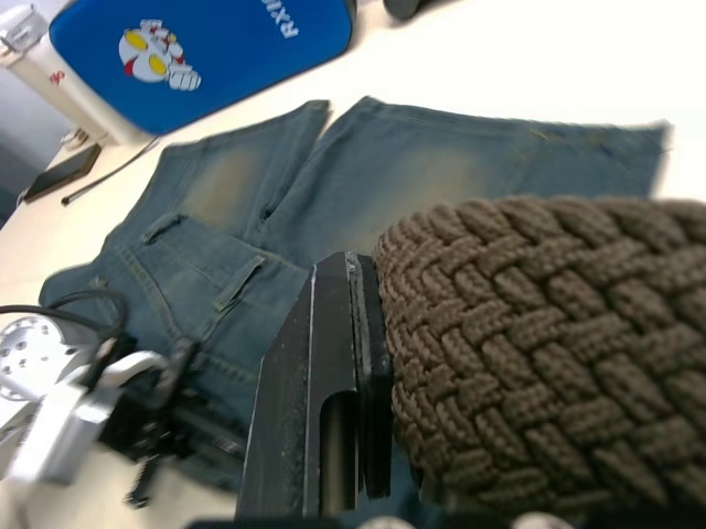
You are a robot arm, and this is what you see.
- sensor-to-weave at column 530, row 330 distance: 2.3 in
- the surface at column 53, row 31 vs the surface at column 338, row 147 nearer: the surface at column 338, row 147
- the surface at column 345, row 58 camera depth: 22.7 in
